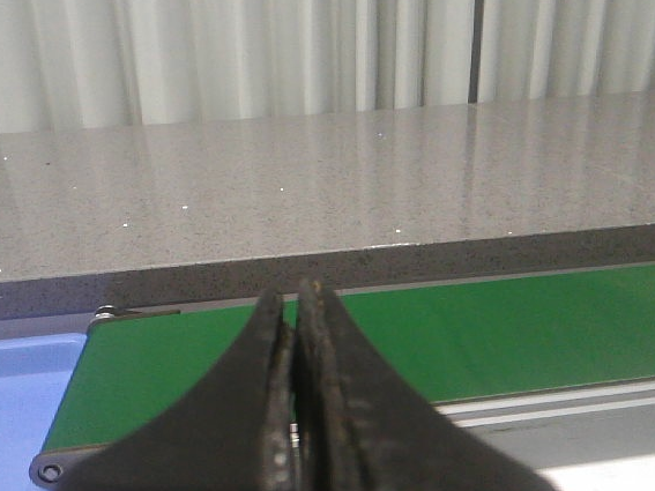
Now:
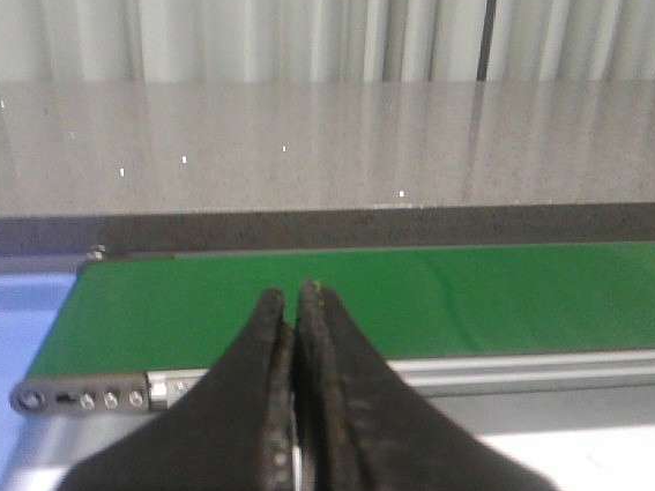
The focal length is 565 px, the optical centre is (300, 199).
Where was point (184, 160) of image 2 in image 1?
[185, 207]
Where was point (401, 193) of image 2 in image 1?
[398, 230]
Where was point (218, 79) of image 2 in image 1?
[215, 117]
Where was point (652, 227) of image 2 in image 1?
[646, 249]
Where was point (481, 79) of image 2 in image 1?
[472, 101]
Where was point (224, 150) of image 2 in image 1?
[224, 195]
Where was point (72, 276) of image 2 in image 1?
[82, 337]
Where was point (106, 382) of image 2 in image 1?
hidden
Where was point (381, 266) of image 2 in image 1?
[383, 308]
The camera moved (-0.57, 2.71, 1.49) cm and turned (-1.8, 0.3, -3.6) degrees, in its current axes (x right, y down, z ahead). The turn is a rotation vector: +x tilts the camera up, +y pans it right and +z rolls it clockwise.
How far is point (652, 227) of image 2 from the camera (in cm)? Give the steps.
Same point in image 1: (646, 249)
Lens distortion: small
Without the rotation = (646, 249) rotated by (1.8, -0.3, 3.6) degrees = (638, 252)
Disparity in y = 252 − 227 = 25 px
Pixels from centre = 252 − 199 = 53 px
Depth = (focal length × move down − pixels from centre × move ahead) ÷ disparity = (565 × 2.71 − 53 × 1.49) ÷ 25 = (1531.15 − 78.97) ÷ 25 = 1452.18 ÷ 25 = 58.1 cm
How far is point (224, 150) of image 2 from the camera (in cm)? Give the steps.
Same point in image 1: (224, 195)
Lens distortion: small
Without the rotation = (224, 195) rotated by (1.8, -0.3, 3.6) degrees = (222, 172)
Disparity in y = 172 − 150 = 22 px
Pixels from centre = 172 − 199 = -27 px
Depth = (focal length × move down − pixels from centre × move ahead) ÷ disparity = (565 × 2.71 − (-27) × 1.49) ÷ 22 = (1531.15 − (-40.23)) ÷ 22 = 1571.38 ÷ 22 = 71.4 cm
